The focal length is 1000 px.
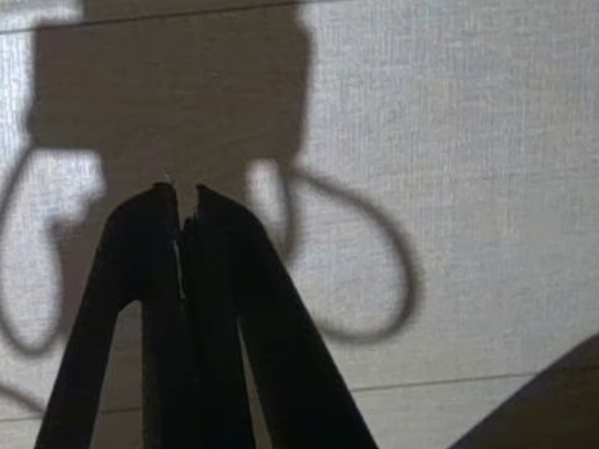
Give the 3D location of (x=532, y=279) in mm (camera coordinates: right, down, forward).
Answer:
(112, 28, 530)

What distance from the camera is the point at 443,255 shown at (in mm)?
520

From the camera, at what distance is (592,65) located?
51.3cm

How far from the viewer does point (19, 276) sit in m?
0.483

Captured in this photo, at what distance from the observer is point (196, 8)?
1.554 feet

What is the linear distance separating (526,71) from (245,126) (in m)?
0.135

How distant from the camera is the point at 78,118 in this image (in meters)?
0.473

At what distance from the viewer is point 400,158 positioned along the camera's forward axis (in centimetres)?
50.6

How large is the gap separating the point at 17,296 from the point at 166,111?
4.65 inches

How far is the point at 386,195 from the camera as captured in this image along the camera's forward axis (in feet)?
1.668

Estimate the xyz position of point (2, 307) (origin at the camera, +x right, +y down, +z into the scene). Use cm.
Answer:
(-14.9, 4.2, 48.4)

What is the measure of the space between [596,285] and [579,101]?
93 millimetres

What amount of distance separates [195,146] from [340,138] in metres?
0.070

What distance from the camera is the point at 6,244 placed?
478mm

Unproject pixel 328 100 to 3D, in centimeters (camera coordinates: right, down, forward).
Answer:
(1.1, -5.9, 49.4)

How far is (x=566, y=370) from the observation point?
0.544 meters

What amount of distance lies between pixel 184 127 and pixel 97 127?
0.138 feet
